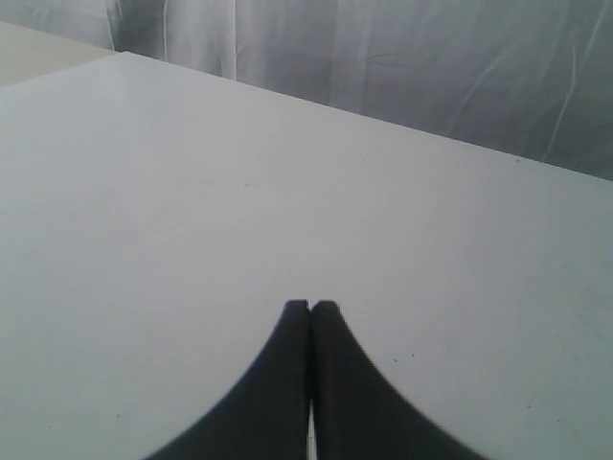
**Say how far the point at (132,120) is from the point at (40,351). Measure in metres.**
0.366

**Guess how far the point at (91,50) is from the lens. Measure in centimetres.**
87.5

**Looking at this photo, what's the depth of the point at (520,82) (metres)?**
0.723

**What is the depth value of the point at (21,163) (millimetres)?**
495

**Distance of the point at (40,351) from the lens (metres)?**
0.308

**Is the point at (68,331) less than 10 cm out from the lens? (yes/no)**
no

